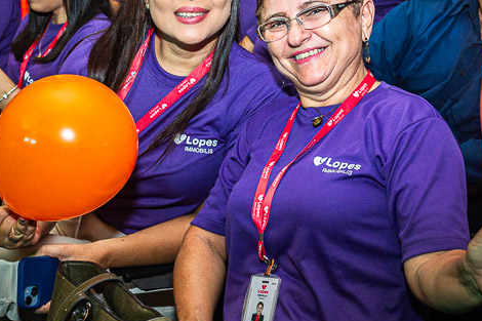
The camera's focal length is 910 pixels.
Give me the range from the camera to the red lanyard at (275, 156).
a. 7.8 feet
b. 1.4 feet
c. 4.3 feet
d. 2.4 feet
c. 4.3 feet
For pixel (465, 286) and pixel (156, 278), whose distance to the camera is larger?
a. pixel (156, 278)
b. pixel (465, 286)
a. pixel (156, 278)
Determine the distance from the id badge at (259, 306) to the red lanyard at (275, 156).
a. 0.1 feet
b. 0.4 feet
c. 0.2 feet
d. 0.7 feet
d. 0.7 feet
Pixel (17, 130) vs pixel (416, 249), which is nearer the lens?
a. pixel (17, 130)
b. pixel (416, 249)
b. pixel (416, 249)
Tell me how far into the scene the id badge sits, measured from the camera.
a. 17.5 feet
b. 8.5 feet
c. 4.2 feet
c. 4.2 feet
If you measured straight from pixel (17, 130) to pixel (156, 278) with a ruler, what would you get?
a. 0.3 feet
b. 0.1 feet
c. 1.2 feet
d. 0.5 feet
c. 1.2 feet
